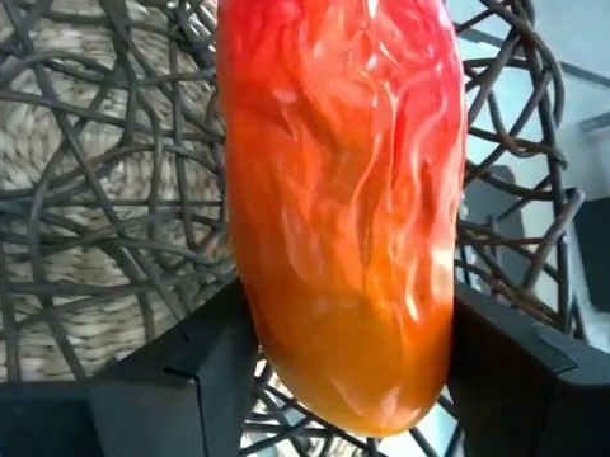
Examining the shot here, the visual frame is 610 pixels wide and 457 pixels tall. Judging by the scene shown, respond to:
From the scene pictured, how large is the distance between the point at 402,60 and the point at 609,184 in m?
2.971

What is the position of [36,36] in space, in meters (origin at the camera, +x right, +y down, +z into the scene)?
(-0.091, -0.065, 0.140)

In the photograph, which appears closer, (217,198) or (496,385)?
(496,385)

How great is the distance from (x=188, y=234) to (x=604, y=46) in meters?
3.375

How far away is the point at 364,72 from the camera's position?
70 millimetres

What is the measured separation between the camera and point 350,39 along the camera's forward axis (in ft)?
0.229

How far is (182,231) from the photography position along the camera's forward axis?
162mm

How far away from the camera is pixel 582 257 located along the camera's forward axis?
2.115m

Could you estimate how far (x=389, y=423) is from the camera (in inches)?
3.21

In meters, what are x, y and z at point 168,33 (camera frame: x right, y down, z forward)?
(-0.055, -0.079, 0.168)

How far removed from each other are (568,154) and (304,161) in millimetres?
2567

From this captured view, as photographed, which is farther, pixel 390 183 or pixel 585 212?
pixel 585 212

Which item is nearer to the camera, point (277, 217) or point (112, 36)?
point (277, 217)

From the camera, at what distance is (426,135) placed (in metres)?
0.074

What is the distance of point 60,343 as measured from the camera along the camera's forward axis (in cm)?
13.8

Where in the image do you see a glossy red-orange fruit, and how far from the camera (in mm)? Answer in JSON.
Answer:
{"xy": [337, 205], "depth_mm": 72}

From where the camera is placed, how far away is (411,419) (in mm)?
82

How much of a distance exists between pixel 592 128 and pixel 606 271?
89.3 centimetres
